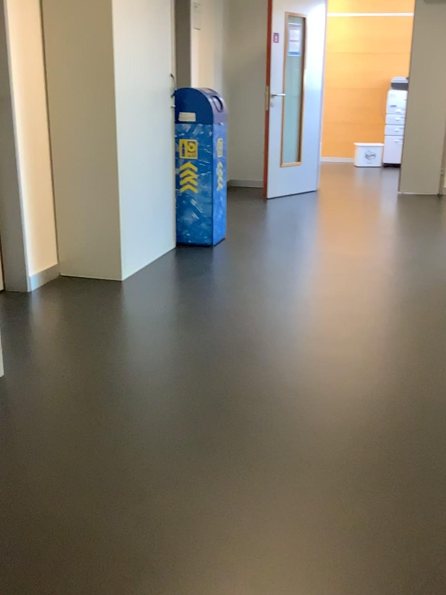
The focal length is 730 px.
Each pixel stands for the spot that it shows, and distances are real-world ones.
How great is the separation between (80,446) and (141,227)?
93.1 inches

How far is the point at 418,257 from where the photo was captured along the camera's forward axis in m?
4.84

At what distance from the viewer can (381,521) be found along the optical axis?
1.92 meters

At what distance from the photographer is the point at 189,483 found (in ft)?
6.88

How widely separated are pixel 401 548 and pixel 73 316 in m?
2.24

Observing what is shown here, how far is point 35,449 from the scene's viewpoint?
7.49 ft

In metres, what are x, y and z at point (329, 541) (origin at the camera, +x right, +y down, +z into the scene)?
(0.27, 0.62, 1.83)

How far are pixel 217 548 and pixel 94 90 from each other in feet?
9.63

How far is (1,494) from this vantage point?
79.7 inches

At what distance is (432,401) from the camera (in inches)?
105

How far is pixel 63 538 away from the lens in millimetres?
1824

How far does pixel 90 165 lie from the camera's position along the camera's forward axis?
4165 mm

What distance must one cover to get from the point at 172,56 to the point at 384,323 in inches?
99.4

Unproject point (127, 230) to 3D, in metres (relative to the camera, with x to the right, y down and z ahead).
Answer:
(-0.55, -0.39, 4.26)

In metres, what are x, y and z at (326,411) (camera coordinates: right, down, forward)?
(0.37, 0.41, 2.58)

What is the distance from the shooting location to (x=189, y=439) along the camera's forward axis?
2367 mm

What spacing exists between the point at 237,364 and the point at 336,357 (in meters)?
0.43
